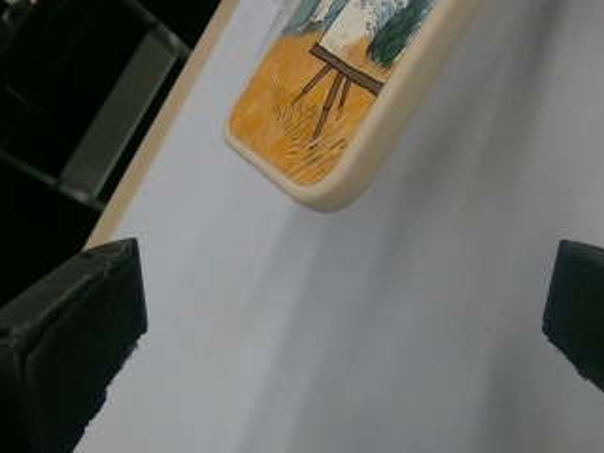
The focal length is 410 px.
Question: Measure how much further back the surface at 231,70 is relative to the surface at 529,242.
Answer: Measured from the camera, the surface at 231,70 sits behind the surface at 529,242 by 220 mm.

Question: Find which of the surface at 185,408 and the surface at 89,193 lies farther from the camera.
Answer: In this photo, of the surface at 185,408 and the surface at 89,193, the more distant one is the surface at 89,193.

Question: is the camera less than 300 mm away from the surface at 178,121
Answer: No

